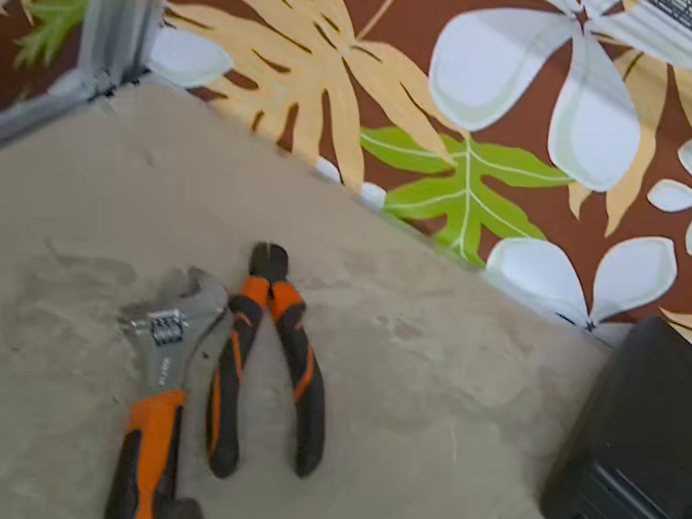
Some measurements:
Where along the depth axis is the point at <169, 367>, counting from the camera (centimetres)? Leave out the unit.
37.2
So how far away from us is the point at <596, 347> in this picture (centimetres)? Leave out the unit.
51.4
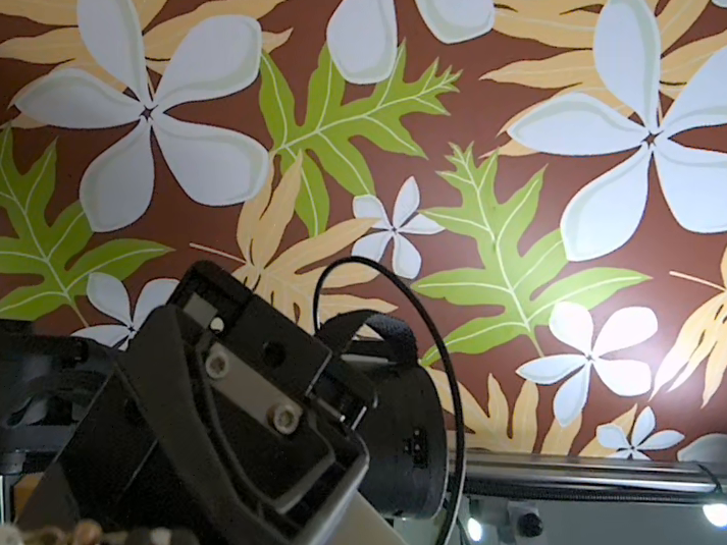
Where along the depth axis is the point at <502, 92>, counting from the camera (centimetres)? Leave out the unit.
74.3
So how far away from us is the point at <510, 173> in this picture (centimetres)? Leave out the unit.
77.7
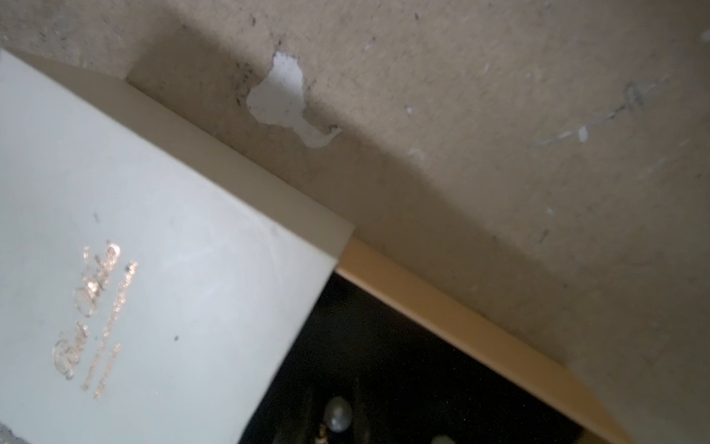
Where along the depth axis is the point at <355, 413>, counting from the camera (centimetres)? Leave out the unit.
8.0
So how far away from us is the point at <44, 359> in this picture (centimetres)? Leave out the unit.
8.5
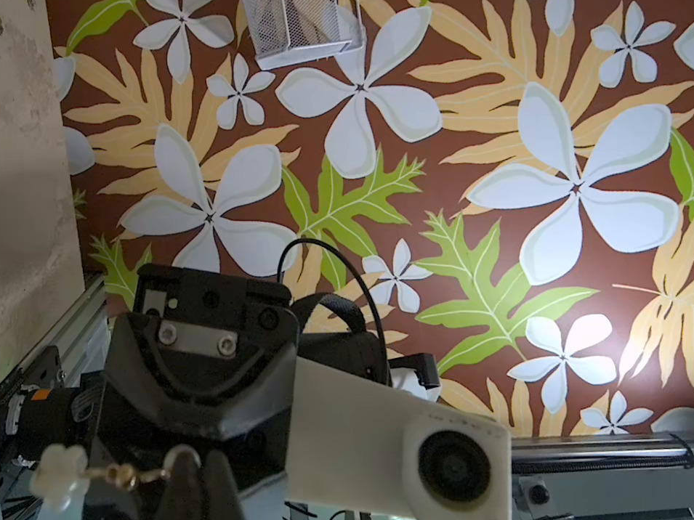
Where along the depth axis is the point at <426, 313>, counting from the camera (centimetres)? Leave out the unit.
80.3
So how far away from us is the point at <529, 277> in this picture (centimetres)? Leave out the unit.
81.2
